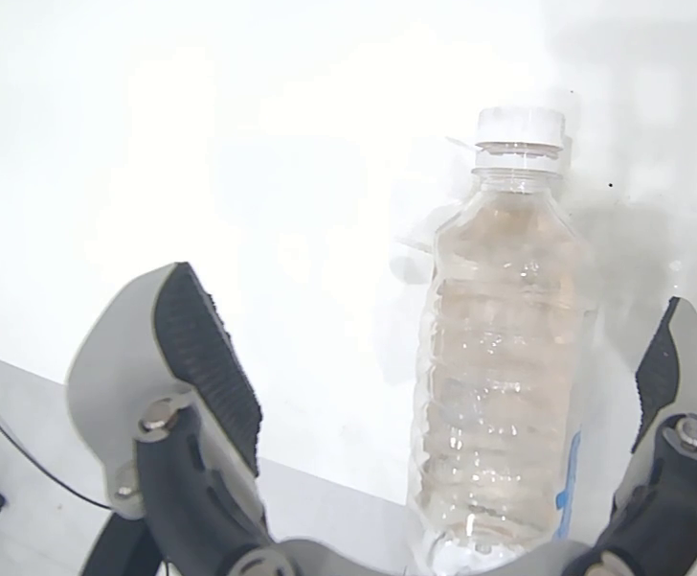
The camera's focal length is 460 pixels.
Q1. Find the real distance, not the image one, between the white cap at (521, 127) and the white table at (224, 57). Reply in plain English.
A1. Somewhere around 144 millimetres.

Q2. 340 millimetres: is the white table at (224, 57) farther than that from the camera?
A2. no

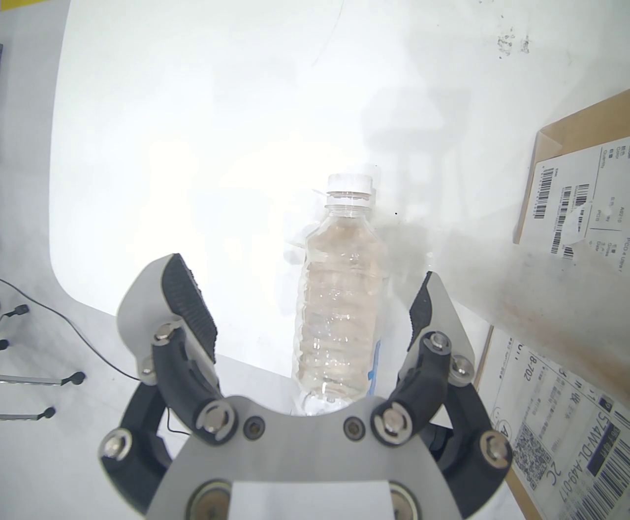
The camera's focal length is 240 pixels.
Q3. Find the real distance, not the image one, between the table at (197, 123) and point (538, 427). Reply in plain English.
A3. Somewhere around 326 millimetres.

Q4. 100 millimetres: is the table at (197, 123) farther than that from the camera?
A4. yes

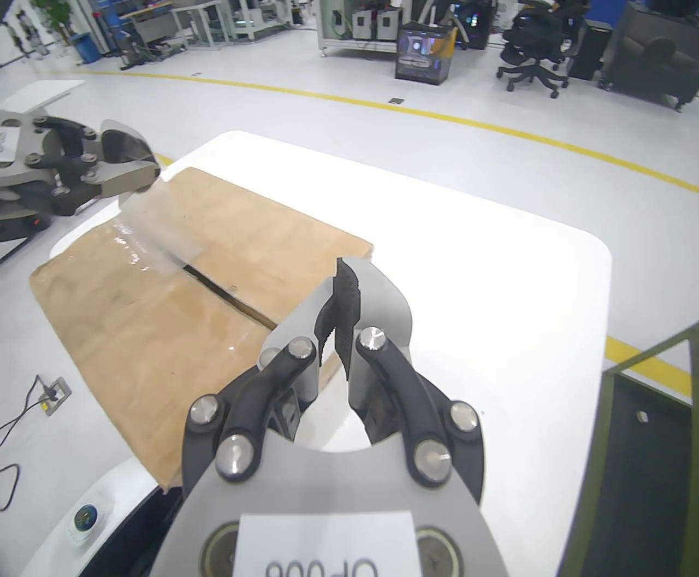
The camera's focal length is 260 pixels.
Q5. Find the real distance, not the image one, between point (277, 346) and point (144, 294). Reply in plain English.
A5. Somewhere around 220 millimetres.

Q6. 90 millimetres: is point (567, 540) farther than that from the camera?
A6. yes

